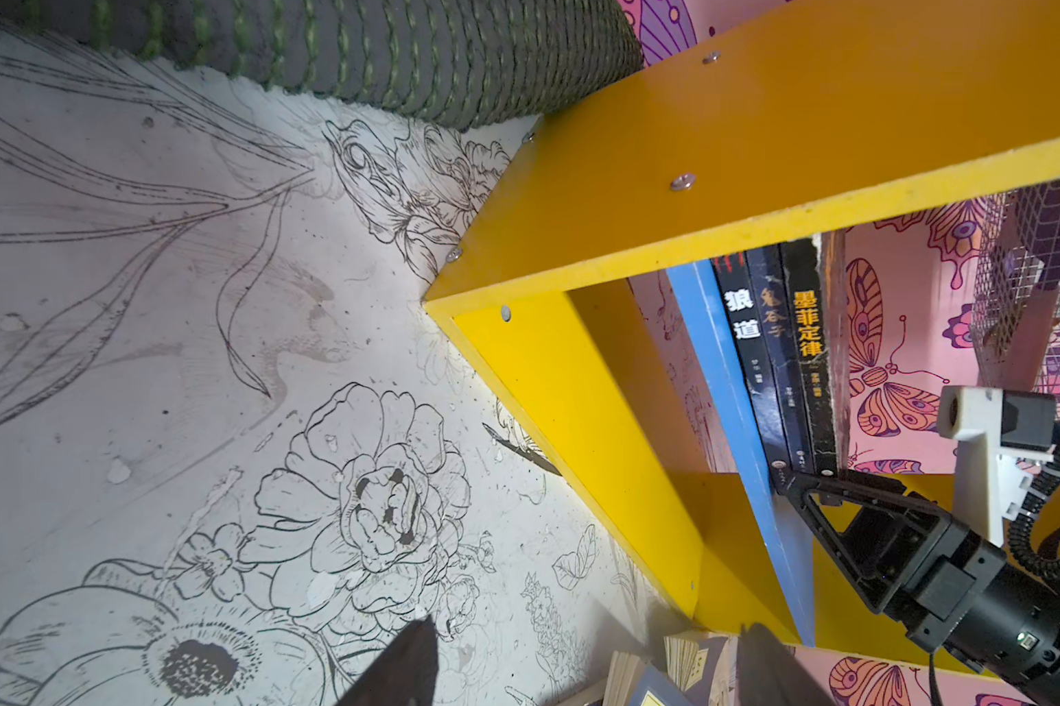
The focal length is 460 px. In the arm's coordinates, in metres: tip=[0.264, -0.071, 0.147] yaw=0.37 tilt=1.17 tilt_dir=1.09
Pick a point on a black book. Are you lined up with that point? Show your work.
Black book: at (814, 410)
Spot straight below the gripper: (226, 581)
Gap right in the picture ≈ 0.190 m
Gap up in the picture ≈ 0.066 m
Picture right, in the arm's axes = (cos(yaw), sin(yaw)) = (cos(0.37), sin(0.37)) = (0.932, 0.362)
Picture up, in the arm's axes = (-sin(yaw), cos(yaw)) = (-0.362, 0.932)
Move = gap right * picture right + gap up * picture up = 0.190 * (0.932, 0.362) + 0.066 * (-0.362, 0.932) = (0.153, 0.130) m
New position = tip + move = (0.264, -0.071) + (0.153, 0.130) = (0.417, 0.059) m
Distance to move = sqrt(0.153^2 + 0.130^2) = 0.201 m
Lined up (within 0.02 m)? 0.201 >= 0.02, so no
